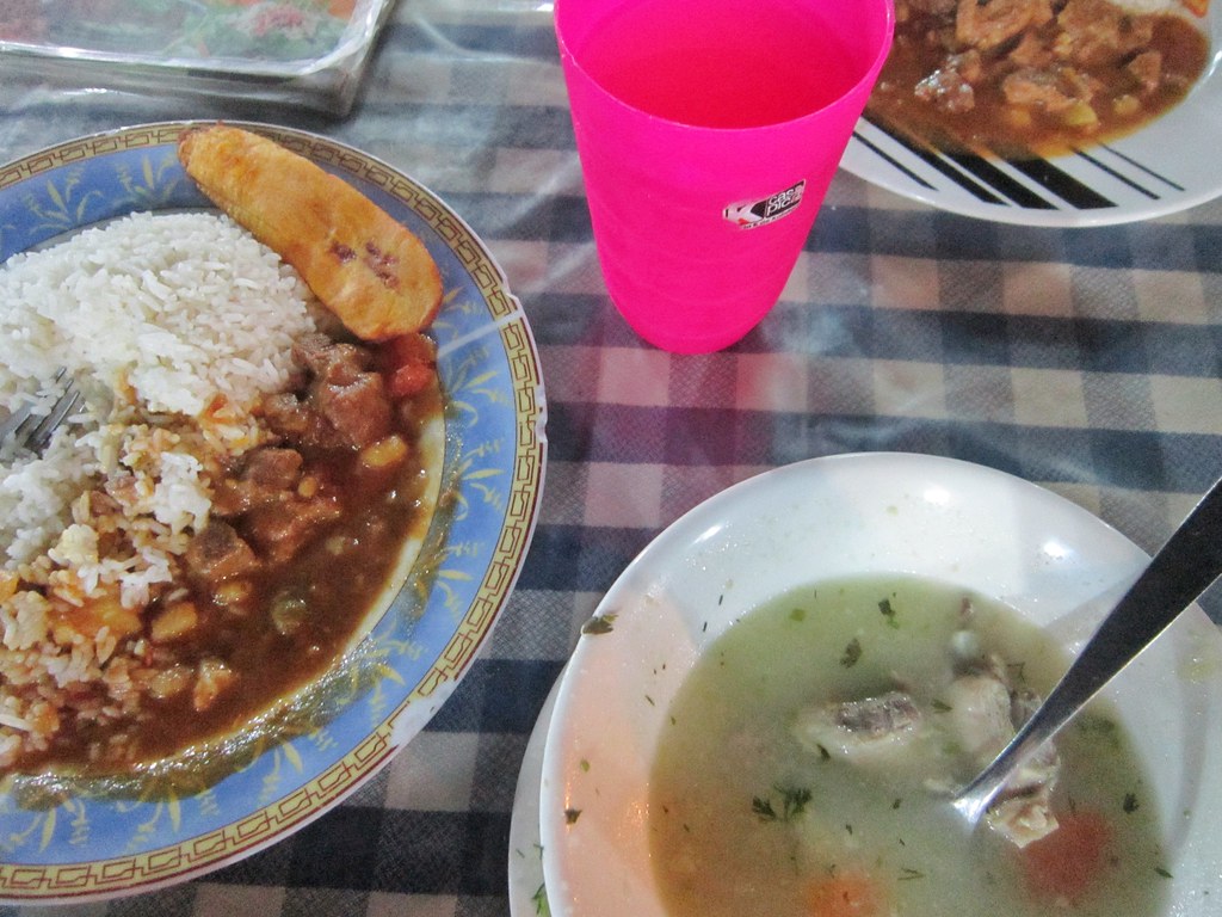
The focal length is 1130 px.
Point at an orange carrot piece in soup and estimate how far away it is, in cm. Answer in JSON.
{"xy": [1068, 857], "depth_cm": 29.6}
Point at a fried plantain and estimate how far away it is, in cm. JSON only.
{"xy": [318, 229], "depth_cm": 38.2}
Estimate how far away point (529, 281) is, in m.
0.412
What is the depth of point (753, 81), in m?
0.312
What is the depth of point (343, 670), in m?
0.324
